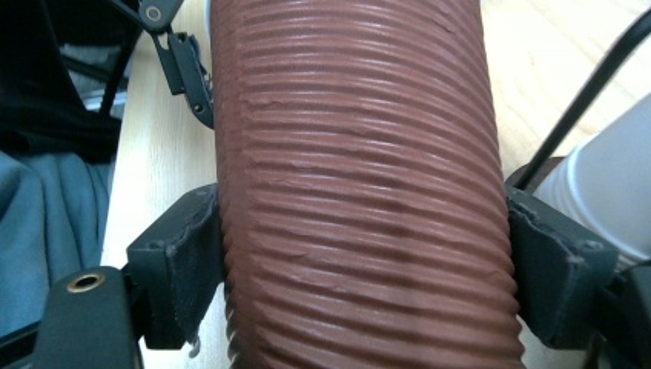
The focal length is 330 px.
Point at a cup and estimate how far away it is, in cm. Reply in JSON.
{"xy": [353, 191], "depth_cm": 5.9}
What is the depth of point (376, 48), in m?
0.063
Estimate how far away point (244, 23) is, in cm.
6.9
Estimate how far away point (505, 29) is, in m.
0.303
